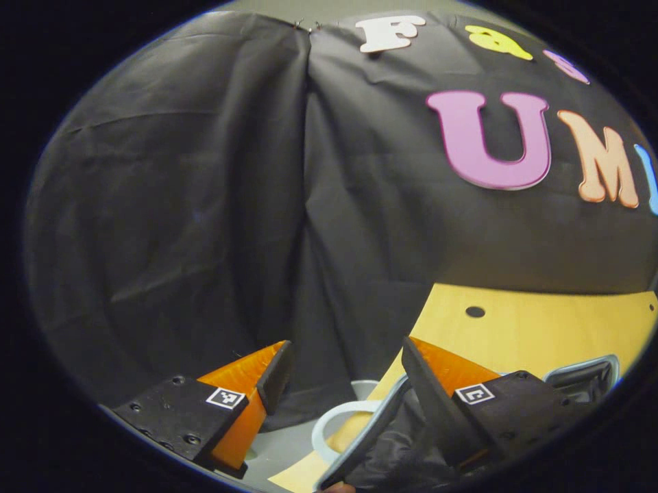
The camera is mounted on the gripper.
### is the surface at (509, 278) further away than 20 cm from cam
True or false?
True.

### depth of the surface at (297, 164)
Maybe 60.0 cm.

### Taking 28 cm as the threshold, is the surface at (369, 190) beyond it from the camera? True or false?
True.

